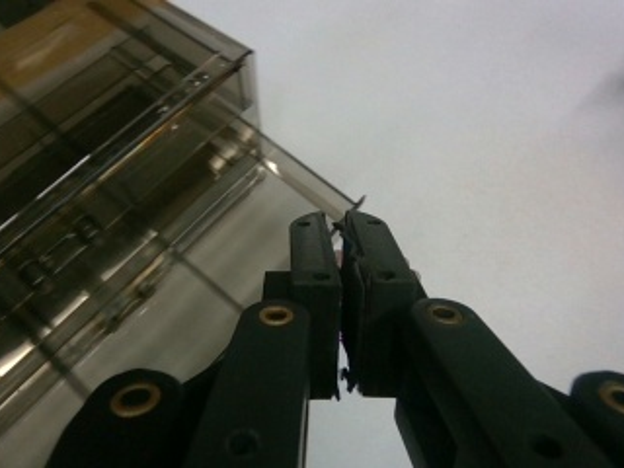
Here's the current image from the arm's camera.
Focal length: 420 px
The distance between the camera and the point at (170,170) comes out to 195 mm.
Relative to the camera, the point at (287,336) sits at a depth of 69 mm.
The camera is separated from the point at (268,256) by 259 mm.
